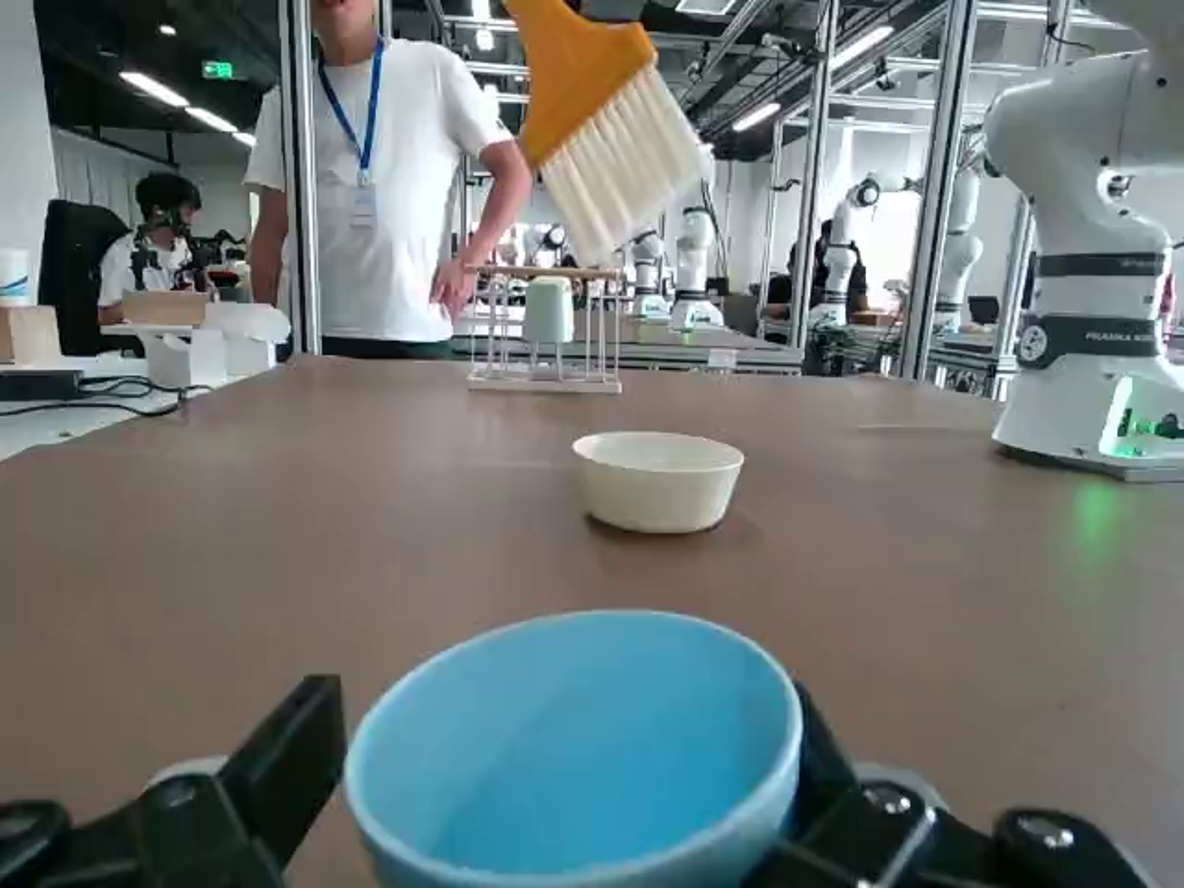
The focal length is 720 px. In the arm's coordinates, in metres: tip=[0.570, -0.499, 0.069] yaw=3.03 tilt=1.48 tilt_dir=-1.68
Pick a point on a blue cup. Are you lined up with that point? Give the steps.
Blue cup: pixel (576, 759)
Going straight down, the gripper lands at: (557, 687)
Gap right in the image ≈ 0.005 m
Gap up in the image ≈ -0.007 m
Image right, in the arm's axes = (cos(yaw), sin(yaw)) = (cos(3.03), sin(3.03)) = (-0.994, 0.111)
Image up, in the arm's axes = (-sin(yaw), cos(yaw)) = (-0.111, -0.994)
Move = gap right × image right + gap up × image up = 0.005 × (-0.994, 0.111) + (-0.007) × (-0.111, -0.994) = (-0.004, 0.008) m
New position = tip + move = (0.570, -0.499) + (-0.004, 0.008) = (0.566, -0.491) m
Distance to move = √((-0.004)² + 0.008²) = 0.009 m
Lined up (within 0.02 m)? 0.009 < 0.02, so yes
